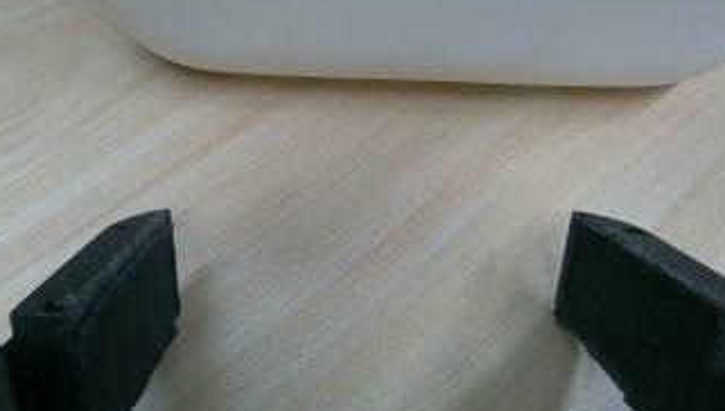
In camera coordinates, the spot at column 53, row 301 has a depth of 0.063 m.
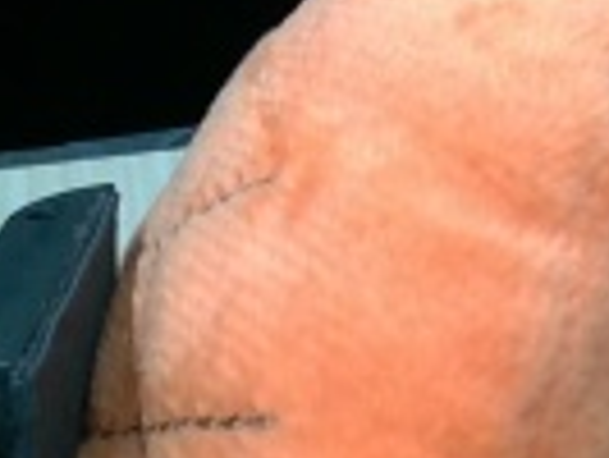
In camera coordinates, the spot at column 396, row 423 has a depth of 0.066 m.
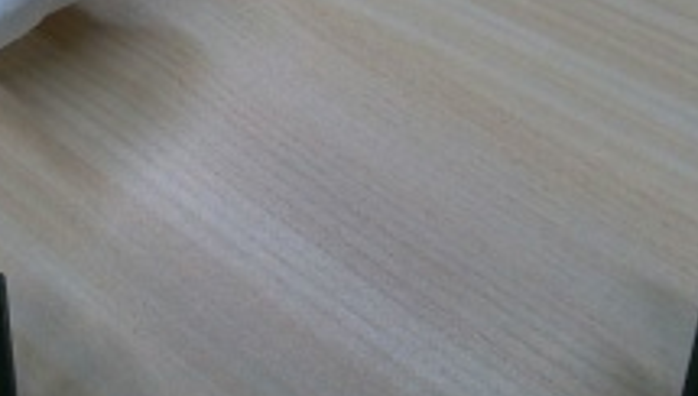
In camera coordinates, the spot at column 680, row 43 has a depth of 0.141 m.
